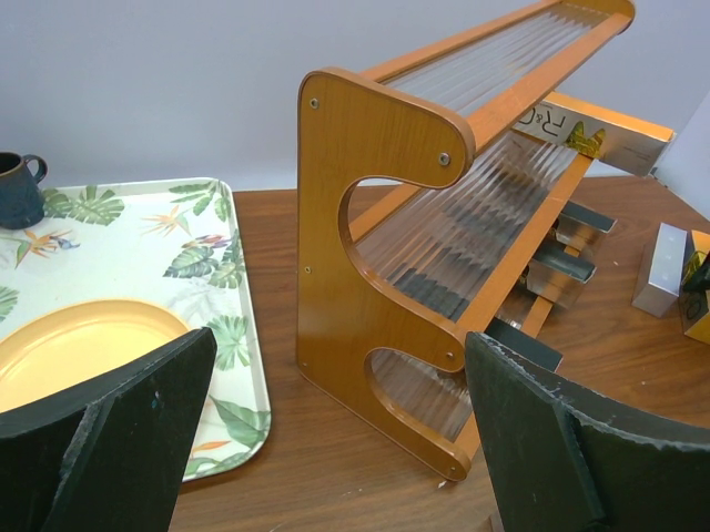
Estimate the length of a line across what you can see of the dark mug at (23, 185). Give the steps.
Real size ≈ 9.0 cm
Edges: (23, 156), (23, 227)
Size in the image = 227 - 156 = 71 px
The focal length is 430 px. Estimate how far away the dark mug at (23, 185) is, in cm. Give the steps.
Depth = focal length × real size / size in the image = 430 × 9.0 / 71 = 54.5 cm
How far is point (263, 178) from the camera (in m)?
0.702
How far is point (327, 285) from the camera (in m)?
0.334
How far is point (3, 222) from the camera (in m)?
0.537
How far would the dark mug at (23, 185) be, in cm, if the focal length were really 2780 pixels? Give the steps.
Depth = focal length × real size / size in the image = 2780 × 9.0 / 71 = 352.4 cm
